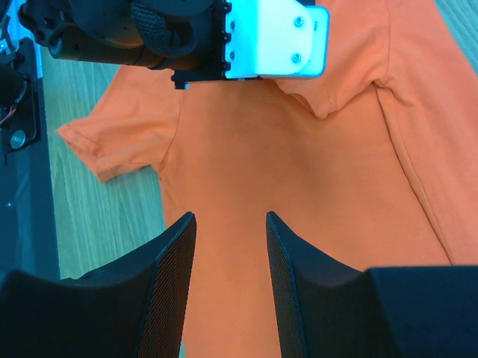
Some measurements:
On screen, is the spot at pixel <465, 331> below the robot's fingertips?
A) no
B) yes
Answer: B
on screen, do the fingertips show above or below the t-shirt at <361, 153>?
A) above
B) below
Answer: B
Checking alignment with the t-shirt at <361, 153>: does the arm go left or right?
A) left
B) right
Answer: B
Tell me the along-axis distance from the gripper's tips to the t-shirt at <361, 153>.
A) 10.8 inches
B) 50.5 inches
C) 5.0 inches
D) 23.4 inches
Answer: C
